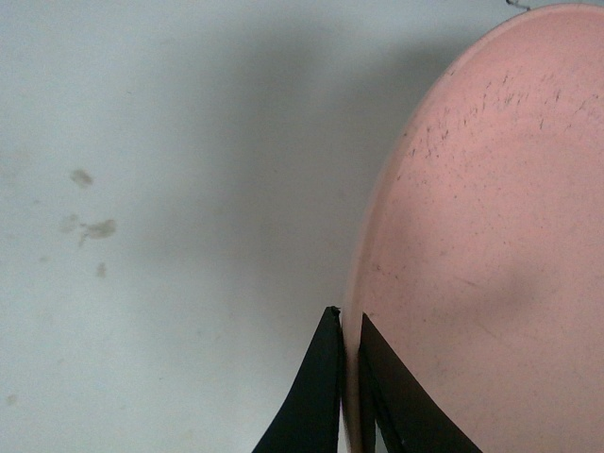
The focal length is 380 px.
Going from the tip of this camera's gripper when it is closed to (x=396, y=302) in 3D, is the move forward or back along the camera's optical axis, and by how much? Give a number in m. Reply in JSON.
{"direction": "forward", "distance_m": 0.018}

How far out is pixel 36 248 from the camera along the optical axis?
19.9 cm

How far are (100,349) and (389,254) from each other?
160 millimetres

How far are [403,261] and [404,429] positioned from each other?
0.217 ft

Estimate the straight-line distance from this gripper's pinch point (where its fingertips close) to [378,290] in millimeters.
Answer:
22

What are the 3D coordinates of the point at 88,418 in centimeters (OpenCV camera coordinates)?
(-10.8, 9.4, 18.8)

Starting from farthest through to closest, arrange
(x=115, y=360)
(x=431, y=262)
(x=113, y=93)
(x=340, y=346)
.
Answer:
1. (x=113, y=93)
2. (x=115, y=360)
3. (x=431, y=262)
4. (x=340, y=346)

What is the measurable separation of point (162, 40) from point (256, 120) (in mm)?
76

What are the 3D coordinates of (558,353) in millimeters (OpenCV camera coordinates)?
(102, 49, 149)

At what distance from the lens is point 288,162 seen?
21.4cm

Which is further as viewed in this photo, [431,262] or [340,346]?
[431,262]

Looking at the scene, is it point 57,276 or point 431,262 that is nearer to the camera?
point 431,262

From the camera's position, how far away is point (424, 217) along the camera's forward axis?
0.416 feet

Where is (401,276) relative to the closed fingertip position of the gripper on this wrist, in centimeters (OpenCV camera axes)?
(2.3, -0.7, 2.0)

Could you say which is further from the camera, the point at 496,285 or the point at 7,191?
the point at 7,191

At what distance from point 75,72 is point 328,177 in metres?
0.16

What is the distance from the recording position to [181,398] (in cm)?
19.2

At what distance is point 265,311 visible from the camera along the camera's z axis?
200mm

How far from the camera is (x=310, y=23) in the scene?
22.9 centimetres

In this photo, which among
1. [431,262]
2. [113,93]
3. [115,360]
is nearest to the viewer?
[431,262]

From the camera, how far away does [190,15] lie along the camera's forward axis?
0.23 meters

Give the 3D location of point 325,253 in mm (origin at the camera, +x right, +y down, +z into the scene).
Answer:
(13, 12, 207)

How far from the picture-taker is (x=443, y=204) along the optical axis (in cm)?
13.1

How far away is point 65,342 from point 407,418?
0.629 feet

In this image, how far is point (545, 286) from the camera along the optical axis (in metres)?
0.15

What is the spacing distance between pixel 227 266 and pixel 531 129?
15.5 centimetres

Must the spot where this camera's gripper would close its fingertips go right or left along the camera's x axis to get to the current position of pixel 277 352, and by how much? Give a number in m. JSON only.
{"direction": "left", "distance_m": 0.022}
